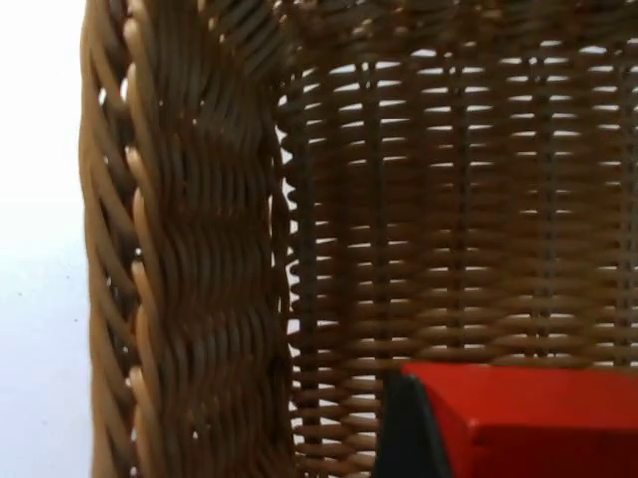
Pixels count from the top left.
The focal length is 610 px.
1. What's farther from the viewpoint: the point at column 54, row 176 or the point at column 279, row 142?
point at column 54, row 176
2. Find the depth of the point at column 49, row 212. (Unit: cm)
25.0
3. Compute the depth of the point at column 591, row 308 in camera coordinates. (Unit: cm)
21.4
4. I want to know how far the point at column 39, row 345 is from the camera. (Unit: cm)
23.1
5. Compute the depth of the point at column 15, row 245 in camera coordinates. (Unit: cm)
24.2
